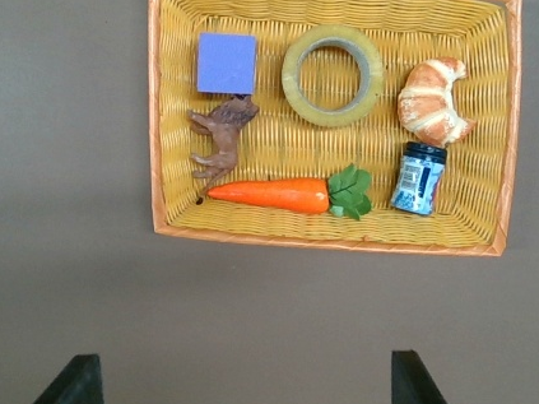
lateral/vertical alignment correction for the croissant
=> 174 millimeters right, 91 millimeters up
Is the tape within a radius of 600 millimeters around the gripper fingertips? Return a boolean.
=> True
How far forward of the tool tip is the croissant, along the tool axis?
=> About 388 millimeters
